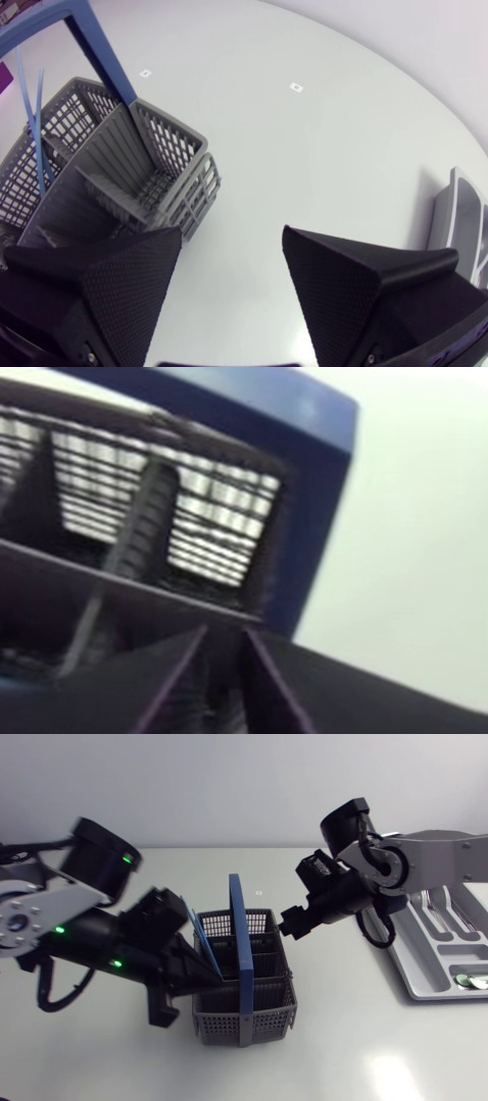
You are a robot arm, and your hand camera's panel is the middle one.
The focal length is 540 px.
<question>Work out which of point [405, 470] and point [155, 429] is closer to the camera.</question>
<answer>Point [155, 429].</answer>
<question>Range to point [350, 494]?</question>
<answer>36.4 cm.</answer>
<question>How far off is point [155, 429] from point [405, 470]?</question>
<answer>23.2 cm.</answer>
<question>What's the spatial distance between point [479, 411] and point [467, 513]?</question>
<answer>13.3 cm.</answer>
